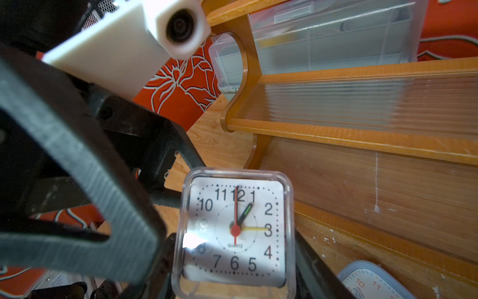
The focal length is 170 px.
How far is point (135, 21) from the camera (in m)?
0.081
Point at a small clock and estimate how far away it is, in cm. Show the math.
Location: (234, 254)
Opposite edges: (177, 232), (293, 232)
Size in pixels = 293 - 177 = 116 px
Physical size ≈ 5.5 cm
Distance from the camera = focal length · physical size / size in pixels = 170 · 5.5 / 116 = 8.1 cm
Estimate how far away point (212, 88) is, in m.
0.756
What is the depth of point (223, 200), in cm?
8.4
